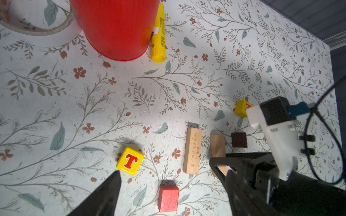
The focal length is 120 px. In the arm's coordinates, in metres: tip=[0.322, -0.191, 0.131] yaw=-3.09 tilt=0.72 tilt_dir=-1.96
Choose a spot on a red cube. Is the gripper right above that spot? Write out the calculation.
Red cube: at (168, 195)
Going straight down, the gripper lands at: (147, 153)
Offset right in the picture ≈ 0.034 m
Offset up in the picture ≈ -0.061 m
Picture right, in the arm's axes = (cos(yaw), sin(yaw)) = (cos(-3.09), sin(-3.09)) = (-0.999, -0.052)
Picture up, in the arm's axes = (-sin(yaw), cos(yaw)) = (0.052, -0.999)
Move = offset right × picture right + offset up × picture up = 0.034 × (-0.999, -0.052) + (-0.061) × (0.052, -0.999) = (-0.037, 0.059) m
New position = tip + move = (0.322, -0.191) + (-0.037, 0.059) = (0.285, -0.132) m
Length of the move = √((-0.037)² + 0.059²) = 0.070 m
Lined up (within 0.02 m)? 0.070 ≥ 0.02, so no
